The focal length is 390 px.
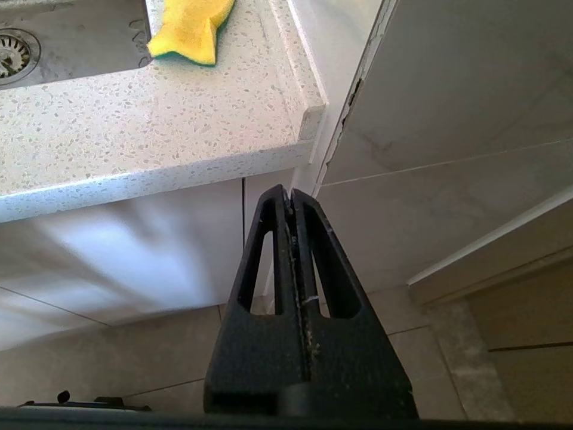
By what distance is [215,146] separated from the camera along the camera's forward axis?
302 mm

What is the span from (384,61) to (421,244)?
61.4 cm

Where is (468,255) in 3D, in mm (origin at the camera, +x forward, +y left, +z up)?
(982, -442, -100)

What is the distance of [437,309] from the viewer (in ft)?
4.113

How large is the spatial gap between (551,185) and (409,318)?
0.744 meters

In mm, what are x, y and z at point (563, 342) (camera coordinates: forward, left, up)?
(905, -611, -283)

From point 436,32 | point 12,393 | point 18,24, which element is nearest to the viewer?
point 436,32

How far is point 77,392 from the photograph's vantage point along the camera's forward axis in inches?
40.21

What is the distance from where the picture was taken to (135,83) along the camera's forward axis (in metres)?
0.316

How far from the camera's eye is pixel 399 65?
0.232m

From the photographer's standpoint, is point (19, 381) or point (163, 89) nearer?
point (163, 89)

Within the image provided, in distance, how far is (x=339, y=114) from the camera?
273 millimetres

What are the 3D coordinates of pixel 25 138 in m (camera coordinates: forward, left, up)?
(0.289, 0.210, 0.061)

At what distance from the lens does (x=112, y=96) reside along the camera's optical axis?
30.9cm

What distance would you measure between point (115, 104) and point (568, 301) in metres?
0.951

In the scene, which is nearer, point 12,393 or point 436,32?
point 436,32

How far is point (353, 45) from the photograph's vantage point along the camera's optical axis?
229mm

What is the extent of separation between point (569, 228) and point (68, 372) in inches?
48.56

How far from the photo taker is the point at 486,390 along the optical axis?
116.3 centimetres

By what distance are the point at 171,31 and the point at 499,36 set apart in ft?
0.802

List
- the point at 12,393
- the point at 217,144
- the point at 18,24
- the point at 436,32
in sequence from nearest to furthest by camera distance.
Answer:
the point at 436,32
the point at 217,144
the point at 18,24
the point at 12,393

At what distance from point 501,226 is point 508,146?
46.7 cm
